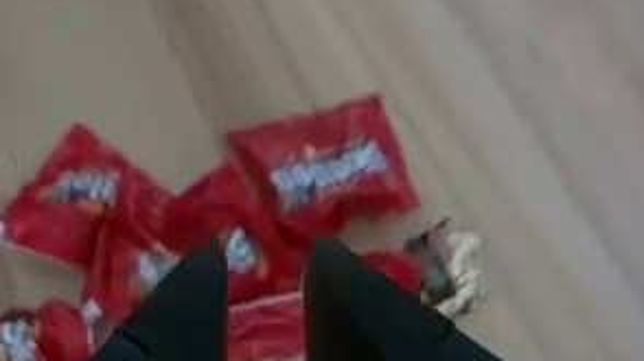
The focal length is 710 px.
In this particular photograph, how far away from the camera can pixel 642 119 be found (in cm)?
38.9

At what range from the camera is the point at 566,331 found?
345mm

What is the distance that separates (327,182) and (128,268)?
0.10 meters

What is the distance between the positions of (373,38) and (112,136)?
14.1 centimetres

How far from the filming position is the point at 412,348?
2.88 inches

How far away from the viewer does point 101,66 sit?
1.086 ft

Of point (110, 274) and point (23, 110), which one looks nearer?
point (110, 274)

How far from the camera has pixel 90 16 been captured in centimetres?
33.8

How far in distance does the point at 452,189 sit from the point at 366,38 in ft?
0.28

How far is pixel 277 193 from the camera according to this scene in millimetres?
312

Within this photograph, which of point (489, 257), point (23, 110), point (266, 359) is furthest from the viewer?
point (489, 257)

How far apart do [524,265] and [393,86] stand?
0.338 ft

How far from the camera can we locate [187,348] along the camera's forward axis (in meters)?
0.07

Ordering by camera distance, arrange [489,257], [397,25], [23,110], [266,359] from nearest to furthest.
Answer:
[266,359] < [23,110] < [489,257] < [397,25]

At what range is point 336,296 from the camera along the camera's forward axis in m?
0.09

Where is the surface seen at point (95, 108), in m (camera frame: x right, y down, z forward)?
(-0.107, -0.034, 0.324)

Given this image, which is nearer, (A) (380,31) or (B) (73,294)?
(B) (73,294)

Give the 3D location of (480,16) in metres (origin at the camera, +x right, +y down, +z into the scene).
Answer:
(0.080, -0.086, 0.388)

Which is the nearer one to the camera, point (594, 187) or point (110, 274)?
point (110, 274)

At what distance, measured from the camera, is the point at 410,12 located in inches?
14.94

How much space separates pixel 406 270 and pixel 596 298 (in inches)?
3.81

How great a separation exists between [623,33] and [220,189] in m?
0.24

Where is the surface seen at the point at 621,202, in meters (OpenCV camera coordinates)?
(0.139, 0.010, 0.371)
